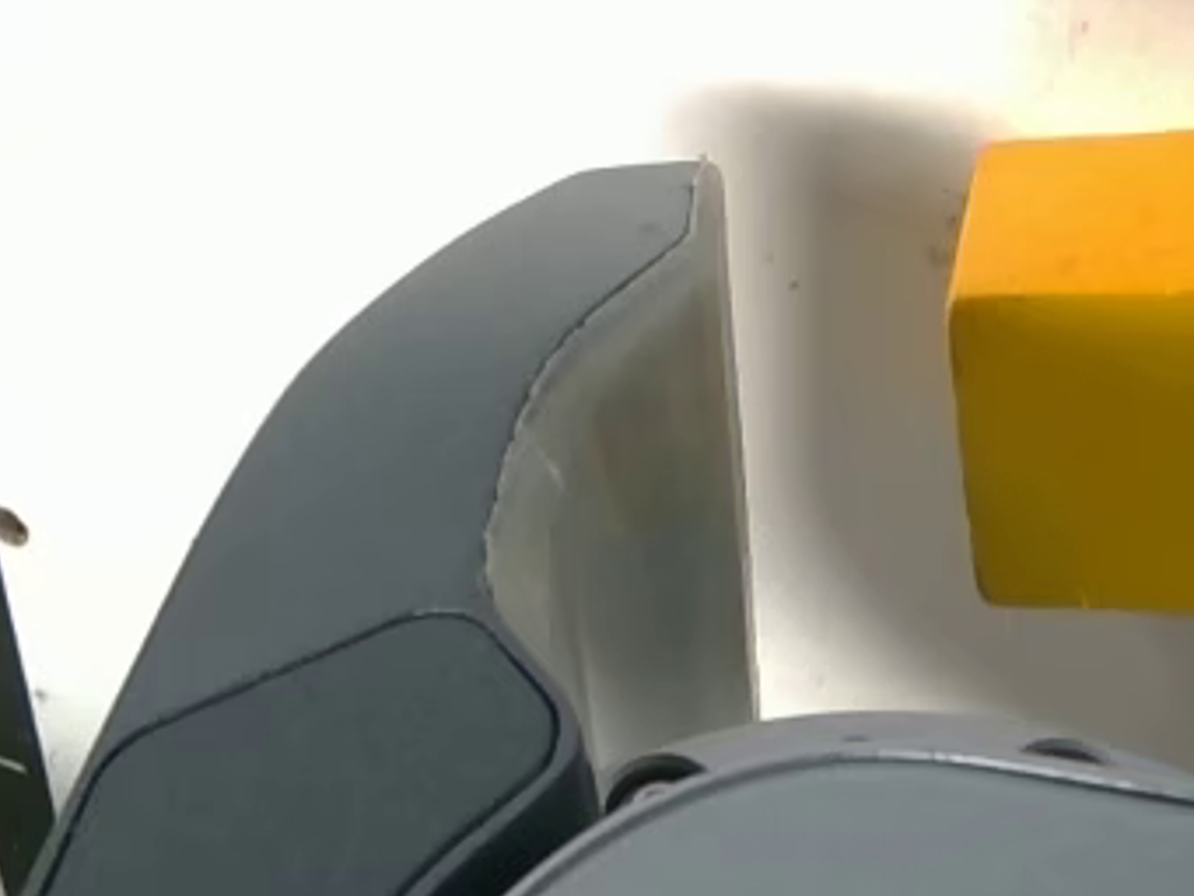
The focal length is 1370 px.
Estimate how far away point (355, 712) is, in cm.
7.0
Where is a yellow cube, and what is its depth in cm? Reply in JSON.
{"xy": [1164, 365], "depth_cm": 13.2}
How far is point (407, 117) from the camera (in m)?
0.190
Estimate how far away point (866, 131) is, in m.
0.173
